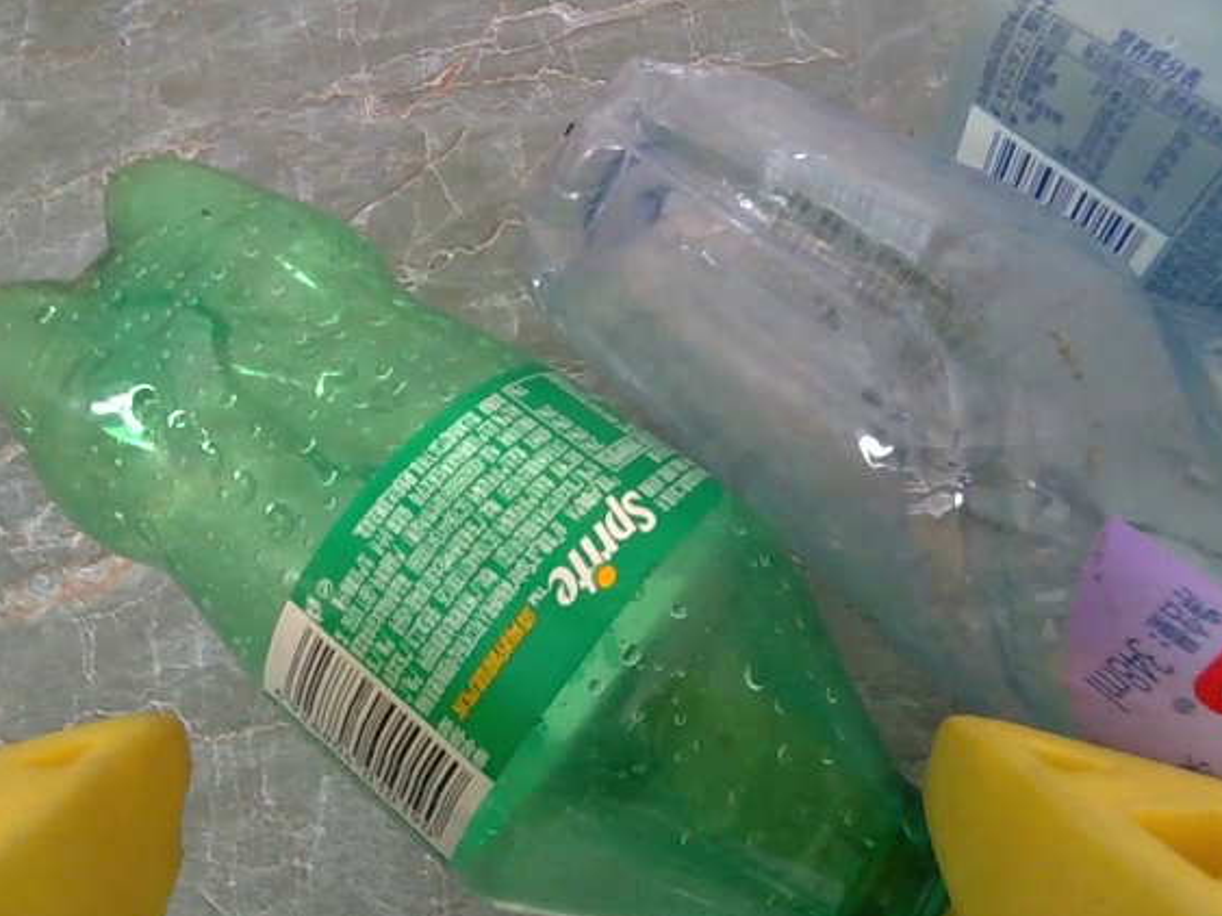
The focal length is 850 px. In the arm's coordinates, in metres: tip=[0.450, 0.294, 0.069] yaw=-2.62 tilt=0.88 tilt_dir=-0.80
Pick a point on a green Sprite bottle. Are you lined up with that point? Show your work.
Green Sprite bottle: pixel (506, 576)
Where the gripper would land if lowered vertically: (561, 757)
Offset right in the picture ~ -0.003 m
Offset up in the picture ~ 0.018 m
Picture right, in the arm's axes = (cos(yaw), sin(yaw)) = (cos(-2.62), sin(-2.62)) = (-0.867, -0.498)
Picture up, in the arm's axes = (-sin(yaw), cos(yaw)) = (0.498, -0.867)
Move = offset right * picture right + offset up * picture up = -0.003 * (-0.867, -0.498) + 0.018 * (0.498, -0.867) = (0.012, -0.014) m
Goal = tip + move = (0.450, 0.294) + (0.012, -0.014) = (0.462, 0.280) m
Length of the move = sqrt(0.012**2 + (-0.014)**2) = 0.018 m
Lined up (within 0.02 m)? 0.018 < 0.02, so yes
